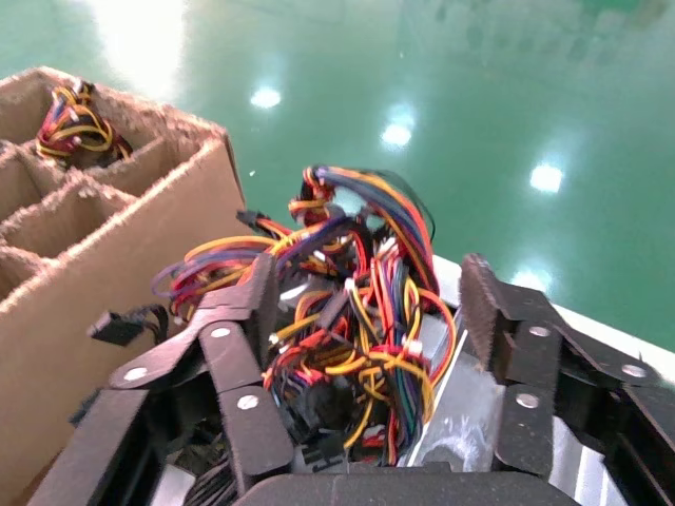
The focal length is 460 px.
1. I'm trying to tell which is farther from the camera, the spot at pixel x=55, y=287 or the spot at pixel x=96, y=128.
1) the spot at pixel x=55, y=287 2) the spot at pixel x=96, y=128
2
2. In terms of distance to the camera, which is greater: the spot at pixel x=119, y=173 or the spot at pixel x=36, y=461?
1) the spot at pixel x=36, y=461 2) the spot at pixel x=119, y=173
2
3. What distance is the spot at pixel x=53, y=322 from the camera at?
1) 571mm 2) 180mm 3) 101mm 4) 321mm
4
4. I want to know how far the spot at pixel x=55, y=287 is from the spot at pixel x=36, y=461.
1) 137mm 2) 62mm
1
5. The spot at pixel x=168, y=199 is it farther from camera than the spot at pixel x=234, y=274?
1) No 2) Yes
2
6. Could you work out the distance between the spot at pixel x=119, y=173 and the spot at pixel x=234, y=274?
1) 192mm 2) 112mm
1
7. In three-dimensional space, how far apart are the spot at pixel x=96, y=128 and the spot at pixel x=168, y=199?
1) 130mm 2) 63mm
1
